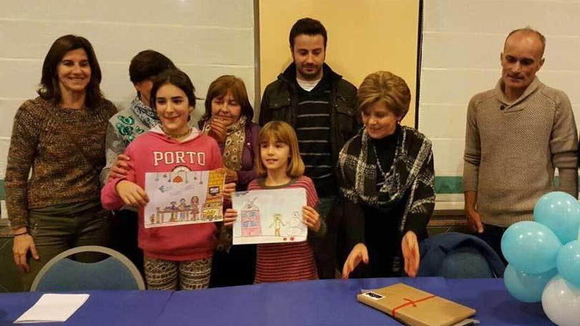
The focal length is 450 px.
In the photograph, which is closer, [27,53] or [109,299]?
[109,299]

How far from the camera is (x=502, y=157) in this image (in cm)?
269

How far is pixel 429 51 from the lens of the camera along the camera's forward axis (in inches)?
132

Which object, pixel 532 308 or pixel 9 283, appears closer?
pixel 532 308

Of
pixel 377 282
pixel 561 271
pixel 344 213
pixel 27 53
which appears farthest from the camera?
pixel 27 53

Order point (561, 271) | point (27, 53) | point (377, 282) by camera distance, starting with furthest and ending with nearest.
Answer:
1. point (27, 53)
2. point (377, 282)
3. point (561, 271)

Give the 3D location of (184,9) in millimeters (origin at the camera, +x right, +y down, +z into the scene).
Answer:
(-733, -1064, 3127)

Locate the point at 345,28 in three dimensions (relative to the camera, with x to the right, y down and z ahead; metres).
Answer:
(0.39, -0.95, 3.21)

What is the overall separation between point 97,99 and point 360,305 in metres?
1.87

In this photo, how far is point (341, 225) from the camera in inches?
99.7

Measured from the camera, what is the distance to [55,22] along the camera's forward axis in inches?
119

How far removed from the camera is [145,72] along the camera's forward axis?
8.43 feet

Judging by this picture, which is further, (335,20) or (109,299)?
(335,20)

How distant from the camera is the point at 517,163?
2.64 metres

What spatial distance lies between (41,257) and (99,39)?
1.49 m

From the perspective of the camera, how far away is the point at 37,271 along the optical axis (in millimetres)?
2520

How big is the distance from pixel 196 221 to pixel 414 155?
43.6 inches

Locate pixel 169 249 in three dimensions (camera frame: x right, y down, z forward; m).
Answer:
(-0.59, 0.42, 2.22)

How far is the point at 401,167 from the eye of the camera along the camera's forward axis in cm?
222

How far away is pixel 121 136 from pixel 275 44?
1.25 metres

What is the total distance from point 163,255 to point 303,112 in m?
1.18

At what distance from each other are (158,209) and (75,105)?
0.91 metres

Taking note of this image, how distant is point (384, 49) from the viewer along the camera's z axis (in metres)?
3.25
